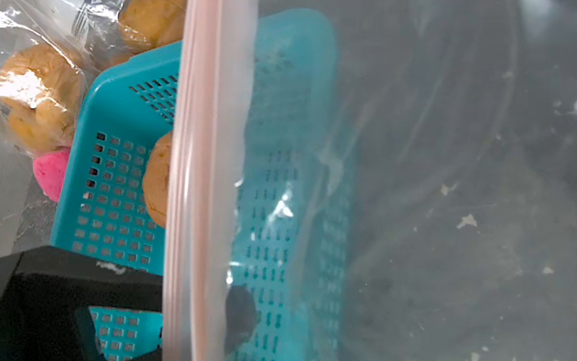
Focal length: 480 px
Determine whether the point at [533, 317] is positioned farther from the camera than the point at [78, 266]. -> yes
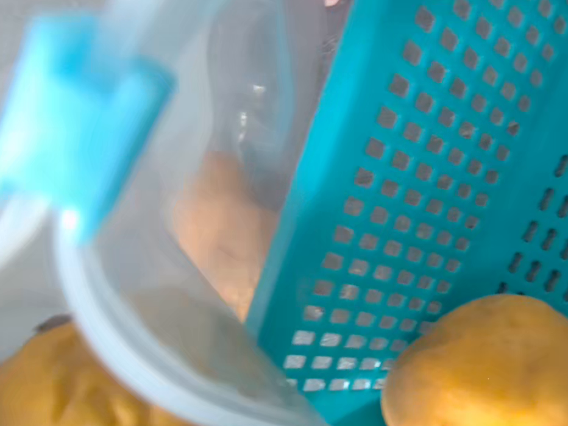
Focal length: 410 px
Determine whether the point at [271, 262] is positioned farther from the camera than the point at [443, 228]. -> no
